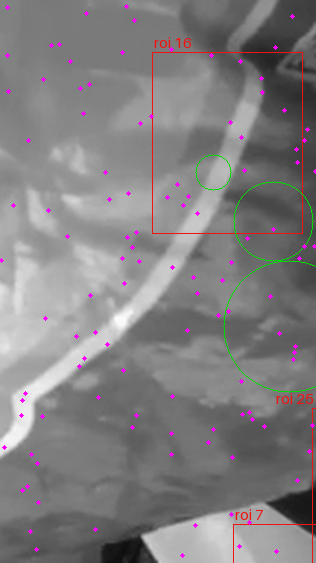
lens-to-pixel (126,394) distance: 5 centimeters
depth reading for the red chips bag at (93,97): 5 centimeters
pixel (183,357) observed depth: 5 centimeters
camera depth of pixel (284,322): 6 centimeters
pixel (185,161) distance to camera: 5 centimeters
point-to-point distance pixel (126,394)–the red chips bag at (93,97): 2 centimeters
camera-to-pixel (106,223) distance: 5 centimeters
